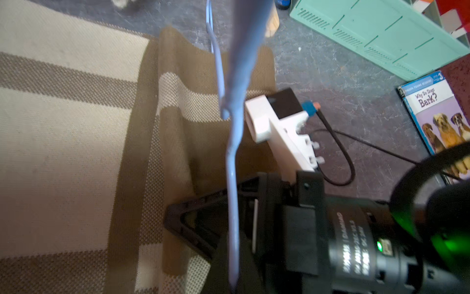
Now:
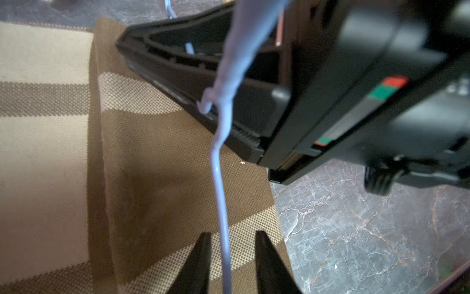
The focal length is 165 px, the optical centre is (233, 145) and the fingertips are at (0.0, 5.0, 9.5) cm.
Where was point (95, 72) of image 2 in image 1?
[156, 73]
